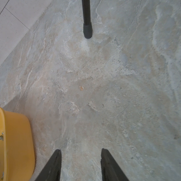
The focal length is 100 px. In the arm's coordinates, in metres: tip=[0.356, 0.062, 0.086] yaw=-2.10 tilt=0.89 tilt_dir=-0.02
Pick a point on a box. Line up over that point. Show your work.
Box: pixel (15, 125)
Where the gripper would land: (106, 144)
Offset right in the picture ≈ -0.168 m
Offset up in the picture ≈ 0.024 m
Picture right, in the arm's axes = (cos(yaw), sin(yaw)) = (cos(-2.10), sin(-2.10)) = (-0.505, -0.863)
Picture up, in the arm's axes = (-sin(yaw), cos(yaw)) = (0.863, -0.505)
Move = offset right × picture right + offset up × picture up = -0.168 × (-0.505, -0.863) + 0.024 × (0.863, -0.505) = (0.106, 0.133) m
New position = tip + move = (0.356, 0.062) + (0.106, 0.133) = (0.462, 0.195) m
Length of the move = √(0.106² + 0.133²) = 0.170 m
Lined up before the move (within 0.02 m)? 0.170 ≥ 0.02, so no
